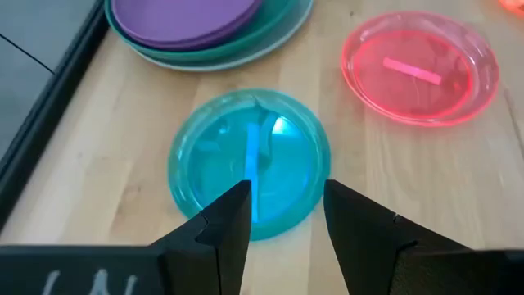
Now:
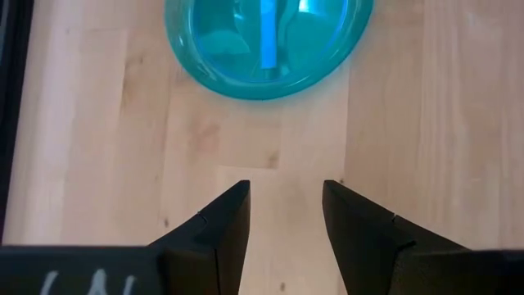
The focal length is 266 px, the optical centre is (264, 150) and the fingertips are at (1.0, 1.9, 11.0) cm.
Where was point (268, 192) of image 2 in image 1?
out of view
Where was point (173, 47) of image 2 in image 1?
[170, 184]
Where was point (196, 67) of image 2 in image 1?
[186, 204]
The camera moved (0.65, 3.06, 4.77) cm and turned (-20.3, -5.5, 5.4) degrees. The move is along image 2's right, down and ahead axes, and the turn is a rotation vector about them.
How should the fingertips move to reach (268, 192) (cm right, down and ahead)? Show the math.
In image 1: out of view, so can't triangulate
Depth ≈ 19.5 cm
Right of the camera = (x - centre x) · depth / focal length = (268 - 264) · 19.5 / 266 = 0.3 cm
Down from the camera = (y - centre y) · depth / focal length = (192 - 150) · 19.5 / 266 = 3.1 cm
Offset = (right, down, depth) - fingertips = (0.3, 3.1, 19.5) - (1.0, 1.9, 11.0) = (-0.7, 1.2, 8.5) cm
Between the fingers? no
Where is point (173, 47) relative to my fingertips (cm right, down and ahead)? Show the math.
In image 1: (170, 184)
Lens distortion: small
Corrected for the turn = (170, 184) rotated by (20.3, 5.5, -5.4) degrees = (196, 96)
Shift in y = 96 - 47 = 49 px
Pixels from centre = 96 - 150 = -54 px
Depth = (focal length · move down - pixels from centre · move ahead) / shift = (266 · 3.06 - (-54) · 4.77) / 49 = (813.96 - (-257.58)) / 49 = 1071.54 / 49 = 21.9 cm
Right of the camera = (x - centre x) · depth / focal length = (173 - 264) · 21.9 / 266 = -7.5 cm
Down from the camera = (y - centre y) · depth / focal length = (47 - 150) · 21.9 / 266 = -8.5 cm
Offset = (right, down, depth) - fingertips = (-7.5, -8.5, 21.9) - (1.0, 1.9, 11.0) = (-8.5, -10.4, 10.9) cm
Between the fingers? no
